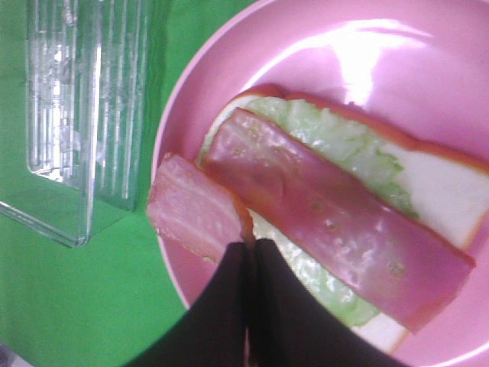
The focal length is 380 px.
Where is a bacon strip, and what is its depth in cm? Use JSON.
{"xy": [393, 260], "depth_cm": 15.8}
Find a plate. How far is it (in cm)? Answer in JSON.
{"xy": [411, 65], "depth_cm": 16.4}
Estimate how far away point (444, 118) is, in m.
0.163
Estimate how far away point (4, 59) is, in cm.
30.2
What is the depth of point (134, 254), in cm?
27.9
